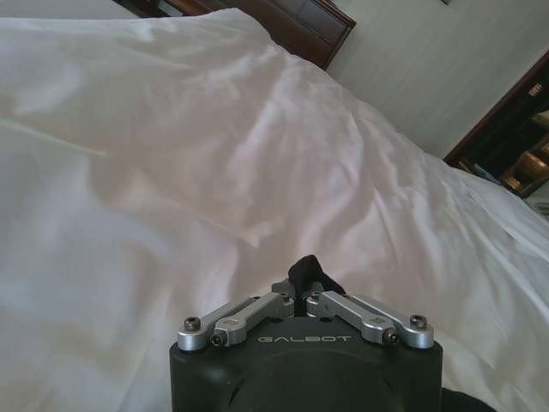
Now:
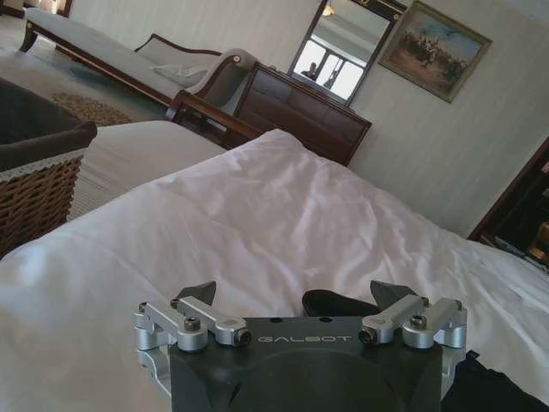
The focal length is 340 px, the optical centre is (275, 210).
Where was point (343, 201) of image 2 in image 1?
[319, 110]
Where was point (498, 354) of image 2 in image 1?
[525, 344]
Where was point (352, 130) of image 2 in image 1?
[332, 30]
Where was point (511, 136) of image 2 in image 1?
[506, 50]
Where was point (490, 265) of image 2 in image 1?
[479, 199]
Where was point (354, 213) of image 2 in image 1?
[333, 128]
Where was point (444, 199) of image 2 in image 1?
[423, 120]
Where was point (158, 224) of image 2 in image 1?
out of view
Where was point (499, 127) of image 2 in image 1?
[496, 39]
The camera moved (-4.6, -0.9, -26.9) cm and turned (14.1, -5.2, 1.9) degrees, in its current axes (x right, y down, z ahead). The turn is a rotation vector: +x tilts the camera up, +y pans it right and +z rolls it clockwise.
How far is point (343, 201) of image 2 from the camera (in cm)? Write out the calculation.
Same point in image 1: (319, 110)
Lens distortion: small
Without the rotation = (319, 110) rotated by (-14.1, 5.2, -1.9) degrees = (347, 194)
Disparity in y = 194 − 201 = -7 px, too small to triangulate
Depth by eye ≈ 99.0 cm
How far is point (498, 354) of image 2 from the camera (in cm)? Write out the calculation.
Same point in image 1: (525, 344)
Lens distortion: small
Without the rotation = (525, 344) rotated by (-14.1, 5.2, -1.9) degrees = (627, 459)
Disparity in x = 627 − 498 = 129 px
Pixels from centre = 627 − 275 = 352 px
Depth = (focal length × move right − pixels from centre × move ahead) ÷ disparity = (340 × (-4.6) − 352 × (-26.9)) ÷ 129 = (-1564 − (-9468.8)) ÷ 129 = 7904.8 ÷ 129 = 61.3 cm
